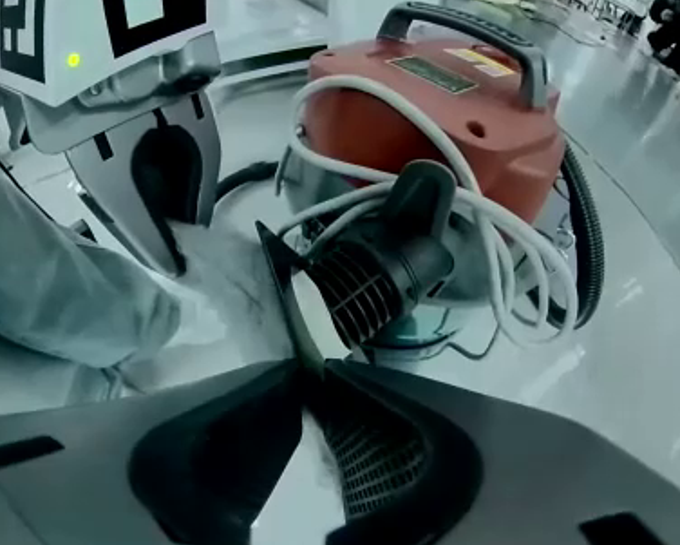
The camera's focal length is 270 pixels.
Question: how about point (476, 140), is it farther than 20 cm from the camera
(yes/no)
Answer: No

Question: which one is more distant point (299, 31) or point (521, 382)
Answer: point (299, 31)

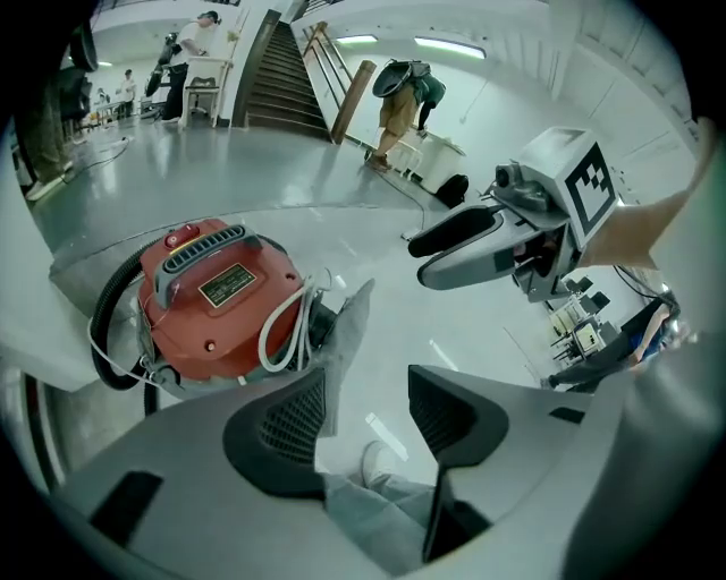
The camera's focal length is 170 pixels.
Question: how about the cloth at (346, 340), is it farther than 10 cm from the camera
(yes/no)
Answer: Yes

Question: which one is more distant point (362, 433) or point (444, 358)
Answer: point (444, 358)

